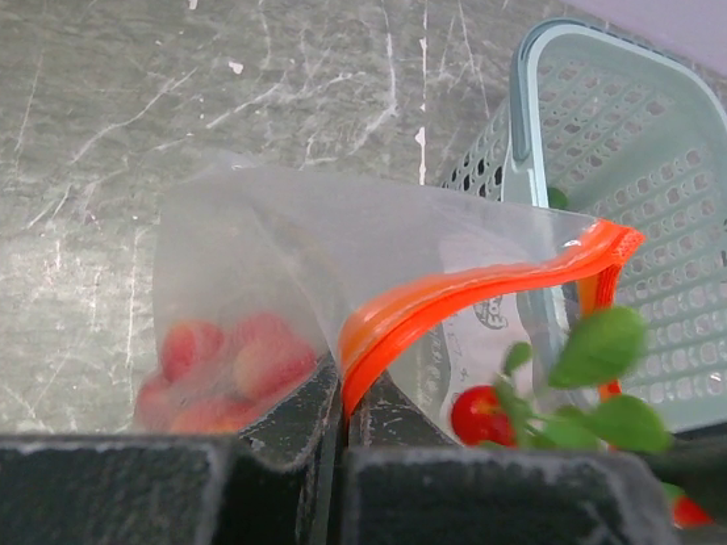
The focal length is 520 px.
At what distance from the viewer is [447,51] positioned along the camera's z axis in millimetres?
554

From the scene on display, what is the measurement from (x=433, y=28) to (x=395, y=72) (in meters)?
0.090

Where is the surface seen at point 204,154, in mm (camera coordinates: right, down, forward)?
(-125, -93, 411)

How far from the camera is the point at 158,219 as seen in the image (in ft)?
1.242

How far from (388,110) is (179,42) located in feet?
0.624

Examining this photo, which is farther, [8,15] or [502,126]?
[8,15]

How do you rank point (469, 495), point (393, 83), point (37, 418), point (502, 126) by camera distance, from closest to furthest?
point (469, 495) < point (37, 418) < point (502, 126) < point (393, 83)

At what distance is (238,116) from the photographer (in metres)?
0.434

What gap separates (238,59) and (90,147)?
0.491 ft

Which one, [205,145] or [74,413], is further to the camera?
[205,145]

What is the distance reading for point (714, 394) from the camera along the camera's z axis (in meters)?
0.348

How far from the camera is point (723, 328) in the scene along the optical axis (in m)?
0.355

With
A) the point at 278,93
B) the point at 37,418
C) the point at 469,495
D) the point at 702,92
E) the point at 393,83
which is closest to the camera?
the point at 469,495

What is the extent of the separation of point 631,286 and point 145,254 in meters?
0.393

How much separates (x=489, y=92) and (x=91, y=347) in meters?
0.453

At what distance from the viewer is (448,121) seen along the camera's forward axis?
0.519m

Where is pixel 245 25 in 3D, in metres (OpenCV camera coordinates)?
(-0.106, -0.221, 0.469)

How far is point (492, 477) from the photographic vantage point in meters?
0.033

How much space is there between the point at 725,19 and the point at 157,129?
736 millimetres

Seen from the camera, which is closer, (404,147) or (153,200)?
(153,200)

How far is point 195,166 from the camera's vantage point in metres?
0.404

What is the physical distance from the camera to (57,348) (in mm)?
327

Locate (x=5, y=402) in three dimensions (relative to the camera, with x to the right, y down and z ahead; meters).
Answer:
(-0.213, 0.078, 0.307)
